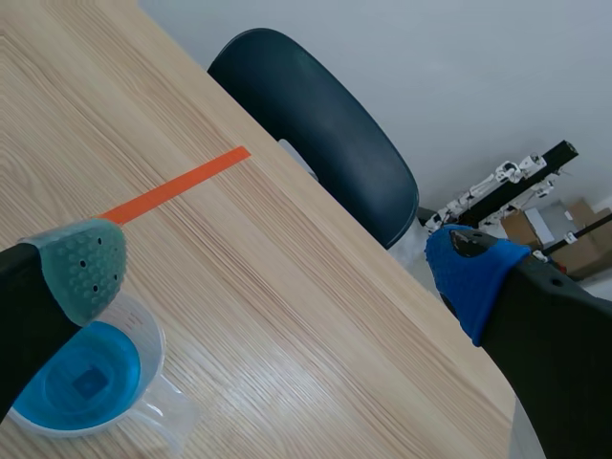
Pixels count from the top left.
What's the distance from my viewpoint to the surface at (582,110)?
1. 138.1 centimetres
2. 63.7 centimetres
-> 1
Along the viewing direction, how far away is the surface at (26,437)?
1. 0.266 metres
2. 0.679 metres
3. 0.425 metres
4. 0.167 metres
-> 1
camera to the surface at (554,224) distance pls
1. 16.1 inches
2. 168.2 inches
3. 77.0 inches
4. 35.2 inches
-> 3
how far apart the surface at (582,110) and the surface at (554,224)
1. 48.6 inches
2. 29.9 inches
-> 2
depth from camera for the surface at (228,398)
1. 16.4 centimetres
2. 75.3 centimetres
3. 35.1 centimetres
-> 3
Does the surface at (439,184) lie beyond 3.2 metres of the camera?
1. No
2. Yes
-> 1
